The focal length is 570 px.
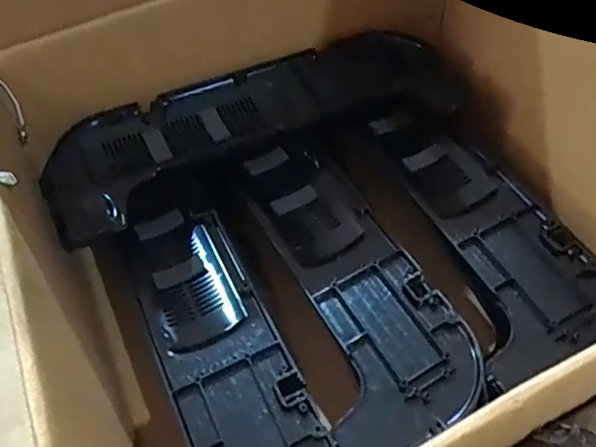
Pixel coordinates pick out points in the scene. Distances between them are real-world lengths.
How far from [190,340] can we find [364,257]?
19.9 centimetres

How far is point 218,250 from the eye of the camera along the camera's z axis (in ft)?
1.992

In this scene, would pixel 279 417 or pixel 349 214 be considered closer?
pixel 279 417

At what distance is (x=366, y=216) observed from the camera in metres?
0.634

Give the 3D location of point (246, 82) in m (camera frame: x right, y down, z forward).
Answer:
(-0.064, -0.173, 0.697)

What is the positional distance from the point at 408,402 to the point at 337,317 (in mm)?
108

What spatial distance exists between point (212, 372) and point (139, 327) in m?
0.113

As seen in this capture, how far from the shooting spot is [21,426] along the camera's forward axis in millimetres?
378

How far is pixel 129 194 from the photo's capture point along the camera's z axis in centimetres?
57.8

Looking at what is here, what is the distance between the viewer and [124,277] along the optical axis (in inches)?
24.64

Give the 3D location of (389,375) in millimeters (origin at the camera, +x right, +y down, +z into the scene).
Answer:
(86, 143, 535)

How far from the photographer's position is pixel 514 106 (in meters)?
0.683

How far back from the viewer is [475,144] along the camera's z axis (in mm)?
691

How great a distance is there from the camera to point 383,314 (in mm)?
573

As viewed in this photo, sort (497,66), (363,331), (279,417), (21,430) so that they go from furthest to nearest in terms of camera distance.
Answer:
(497,66)
(363,331)
(279,417)
(21,430)

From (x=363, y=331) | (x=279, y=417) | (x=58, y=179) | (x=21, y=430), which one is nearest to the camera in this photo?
(x=21, y=430)

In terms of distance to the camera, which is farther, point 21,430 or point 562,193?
point 562,193

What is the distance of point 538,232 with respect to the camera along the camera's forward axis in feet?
2.012

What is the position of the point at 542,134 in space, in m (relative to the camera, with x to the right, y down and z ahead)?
(0.285, -0.104, 0.664)

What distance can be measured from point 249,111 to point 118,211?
0.205 m

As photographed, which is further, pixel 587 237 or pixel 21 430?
pixel 587 237

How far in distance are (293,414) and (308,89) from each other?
1.296 feet

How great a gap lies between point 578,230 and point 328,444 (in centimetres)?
39.0
